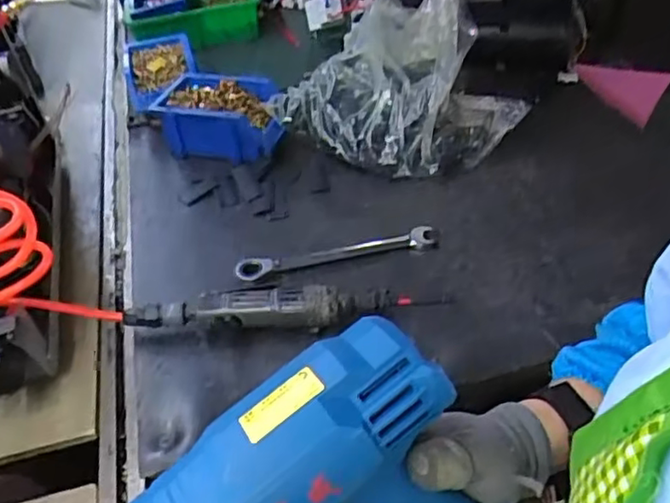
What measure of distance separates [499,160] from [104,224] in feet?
1.714

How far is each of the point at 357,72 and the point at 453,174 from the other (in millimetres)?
196

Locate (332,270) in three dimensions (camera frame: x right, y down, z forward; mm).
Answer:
(-3, 21, 712)

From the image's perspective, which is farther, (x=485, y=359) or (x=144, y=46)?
(x=144, y=46)

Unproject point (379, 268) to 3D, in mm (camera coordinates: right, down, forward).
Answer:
(50, 18, 718)

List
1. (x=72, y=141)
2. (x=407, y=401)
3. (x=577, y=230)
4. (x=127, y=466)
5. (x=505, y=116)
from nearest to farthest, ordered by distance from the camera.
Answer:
1. (x=407, y=401)
2. (x=127, y=466)
3. (x=577, y=230)
4. (x=505, y=116)
5. (x=72, y=141)

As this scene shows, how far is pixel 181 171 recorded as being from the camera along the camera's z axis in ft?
2.982

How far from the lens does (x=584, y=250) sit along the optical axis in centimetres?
71.6

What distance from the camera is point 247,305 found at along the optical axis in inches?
25.64

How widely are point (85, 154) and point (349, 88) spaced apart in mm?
425

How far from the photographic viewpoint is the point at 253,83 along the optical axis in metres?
0.915

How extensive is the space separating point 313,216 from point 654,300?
44.2 centimetres

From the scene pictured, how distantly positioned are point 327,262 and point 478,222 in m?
0.182

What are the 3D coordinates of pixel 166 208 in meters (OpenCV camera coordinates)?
(-0.219, -0.056, 0.842)

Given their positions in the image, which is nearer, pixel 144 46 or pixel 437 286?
pixel 437 286

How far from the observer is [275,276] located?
27.80 inches

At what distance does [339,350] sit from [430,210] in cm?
47.7

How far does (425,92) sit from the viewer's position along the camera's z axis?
2.601ft

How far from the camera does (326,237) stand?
0.767m

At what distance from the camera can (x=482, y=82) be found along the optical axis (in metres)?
0.901

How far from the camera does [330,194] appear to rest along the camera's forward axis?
831 mm

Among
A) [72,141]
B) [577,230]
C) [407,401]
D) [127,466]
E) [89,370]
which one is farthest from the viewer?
[72,141]

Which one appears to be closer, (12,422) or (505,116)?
(12,422)
